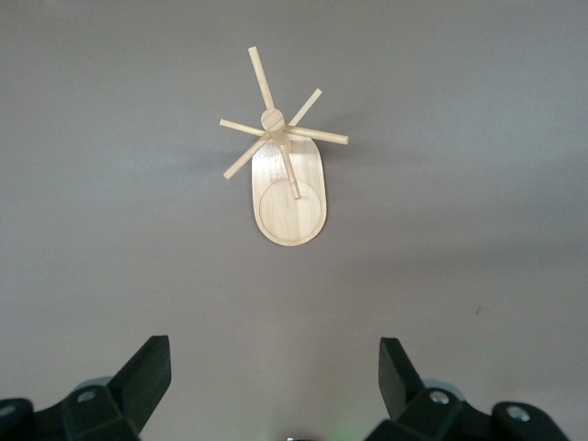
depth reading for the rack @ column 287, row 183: 67.4 cm.
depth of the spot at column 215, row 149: 67.7 cm.
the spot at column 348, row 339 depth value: 71.9 cm.
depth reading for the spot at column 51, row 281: 71.2 cm.
